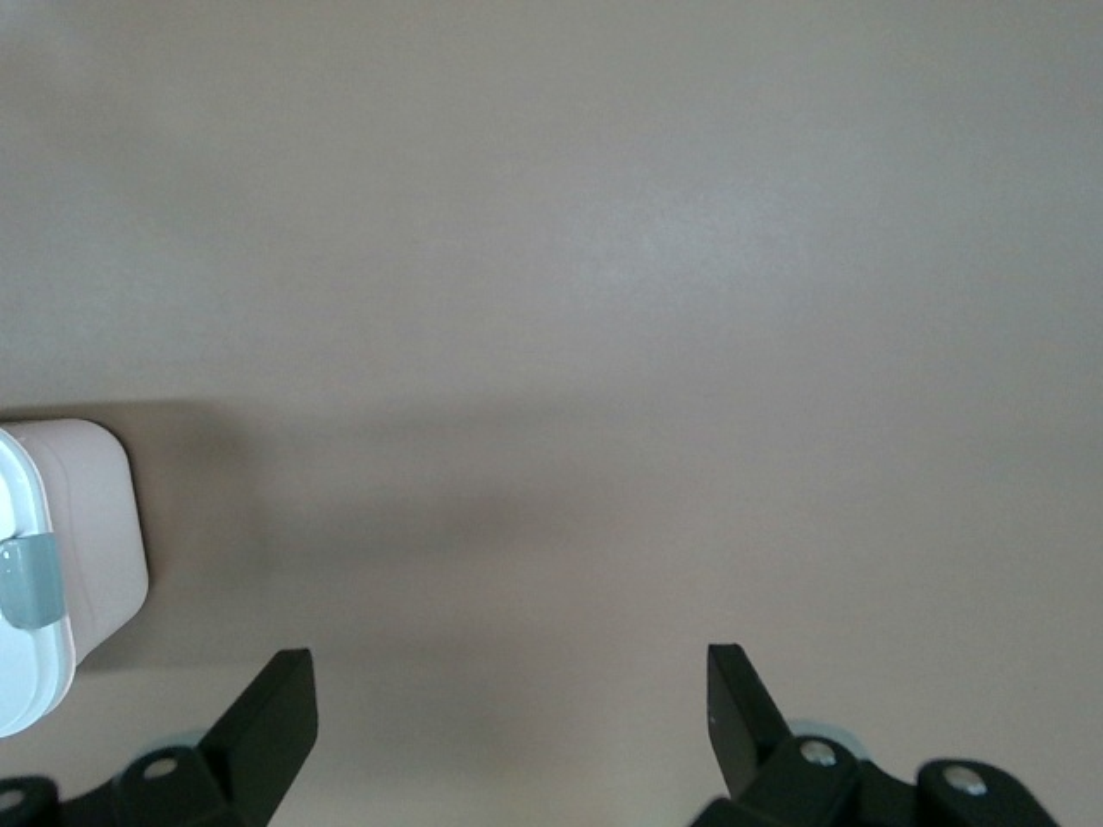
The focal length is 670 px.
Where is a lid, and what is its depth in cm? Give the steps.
Location: (37, 636)
Endpoints: (37, 471), (37, 719)
Size in the image = 719 - 471 = 248 px
Physical size ~ 18.6 cm
Depth = focal length * physical size / size in the image = 670 * 18.6 / 248 = 50.3 cm
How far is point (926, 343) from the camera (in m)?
0.562
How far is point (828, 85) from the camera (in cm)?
53.4
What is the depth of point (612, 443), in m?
0.588
